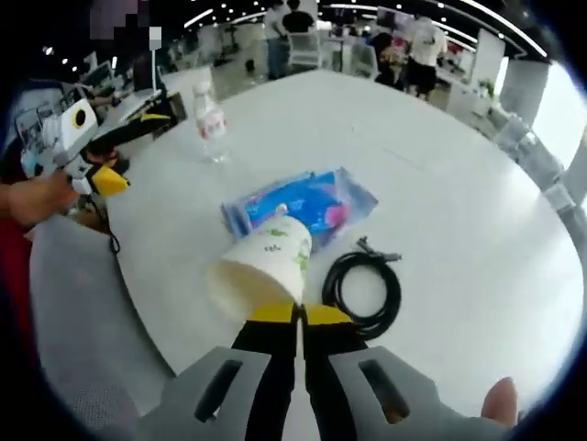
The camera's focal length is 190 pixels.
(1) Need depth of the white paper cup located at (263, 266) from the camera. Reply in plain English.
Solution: The white paper cup located at (263, 266) is at a depth of 4.2 inches.
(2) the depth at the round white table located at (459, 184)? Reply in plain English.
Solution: From where the picture was taken, the round white table located at (459, 184) is about 13.1 inches away.
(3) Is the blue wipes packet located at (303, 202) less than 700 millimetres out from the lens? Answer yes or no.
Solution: Yes
